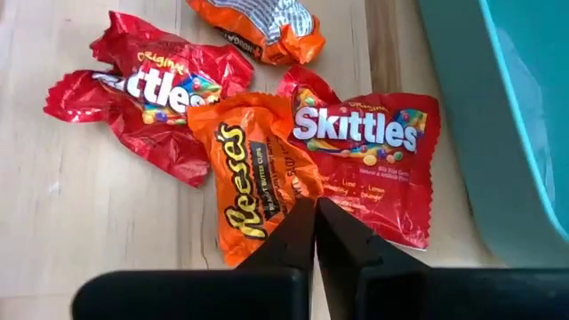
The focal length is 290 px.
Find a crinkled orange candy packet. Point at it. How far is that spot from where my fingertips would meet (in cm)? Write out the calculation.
Where the fingertips would meet: pixel (317, 209), depth ≈ 10.9 cm
Crinkled orange candy packet: pixel (268, 176), depth ≈ 11.7 cm
Ahead = object depth - fingertip depth = 11.7 - 10.9 = 0.8 cm
Right of the fingertips ≈ -1.9 cm
Down from the fingertips ≈ -1.2 cm
Total distance = √(ahead² + right² + down²) = √(0.8² + (-1.9)² + (-1.2)²) = 2.4 cm
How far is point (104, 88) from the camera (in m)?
0.121
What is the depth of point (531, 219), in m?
0.095
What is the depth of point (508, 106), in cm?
9.6
